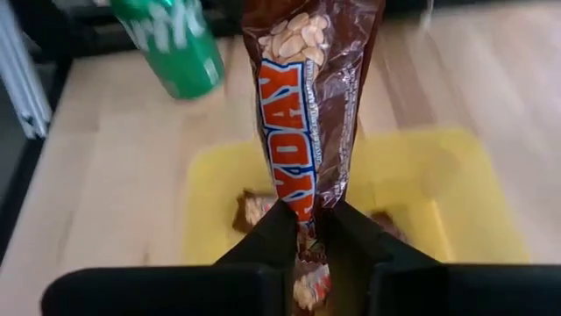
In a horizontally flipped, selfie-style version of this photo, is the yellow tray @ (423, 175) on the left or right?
left
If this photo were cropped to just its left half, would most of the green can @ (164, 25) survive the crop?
yes
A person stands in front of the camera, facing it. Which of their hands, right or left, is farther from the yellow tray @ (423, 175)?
right
